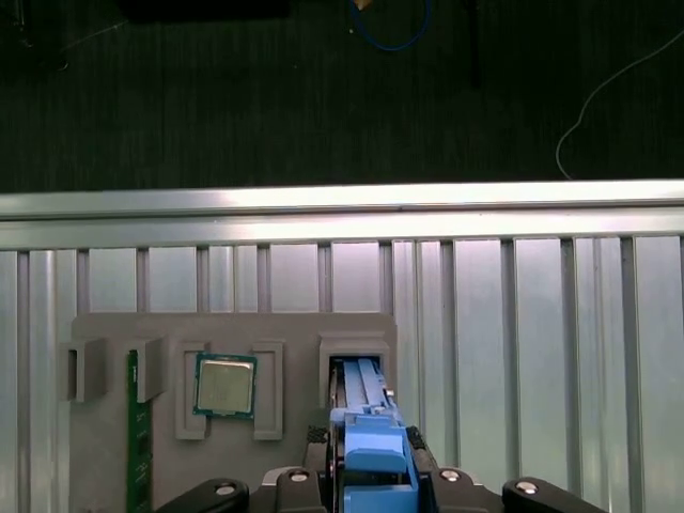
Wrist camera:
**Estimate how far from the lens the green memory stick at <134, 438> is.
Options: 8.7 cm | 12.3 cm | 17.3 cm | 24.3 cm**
24.3 cm

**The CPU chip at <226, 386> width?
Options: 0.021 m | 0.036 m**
0.036 m

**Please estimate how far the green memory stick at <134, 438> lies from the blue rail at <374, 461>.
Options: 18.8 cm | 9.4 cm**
18.8 cm

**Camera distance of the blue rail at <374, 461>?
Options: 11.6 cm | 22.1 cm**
11.6 cm

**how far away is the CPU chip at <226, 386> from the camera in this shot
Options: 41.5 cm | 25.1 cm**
25.1 cm

